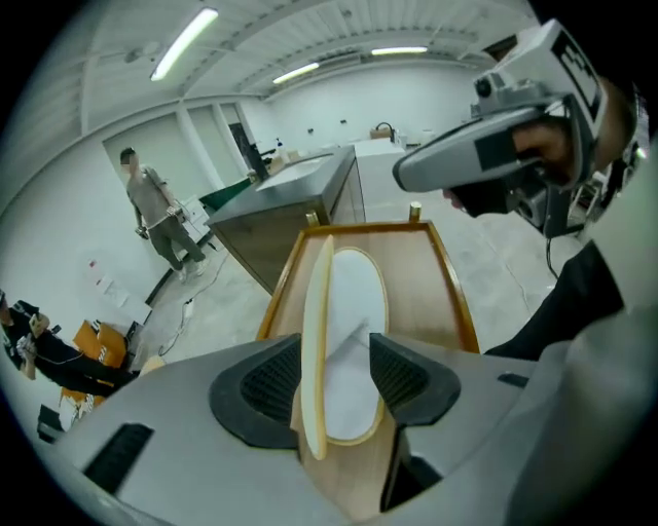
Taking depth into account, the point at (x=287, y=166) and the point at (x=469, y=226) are 159.0 cm apart.
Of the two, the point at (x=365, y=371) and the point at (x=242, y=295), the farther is the point at (x=242, y=295).
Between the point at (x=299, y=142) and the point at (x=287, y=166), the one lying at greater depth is the point at (x=299, y=142).
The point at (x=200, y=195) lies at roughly 240.7 cm from the camera.
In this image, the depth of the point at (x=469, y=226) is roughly 116.3 cm.
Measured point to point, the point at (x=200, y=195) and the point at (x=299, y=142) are 341.5 cm apart.
